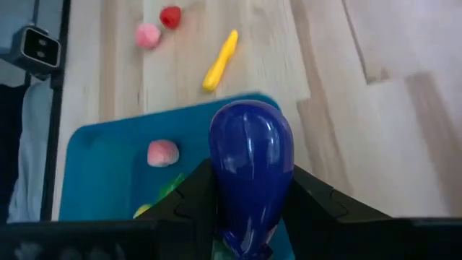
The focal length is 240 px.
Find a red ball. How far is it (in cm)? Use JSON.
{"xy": [170, 14], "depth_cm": 26.1}
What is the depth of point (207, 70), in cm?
24.7
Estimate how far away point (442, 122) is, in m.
0.165
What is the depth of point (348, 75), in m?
0.195
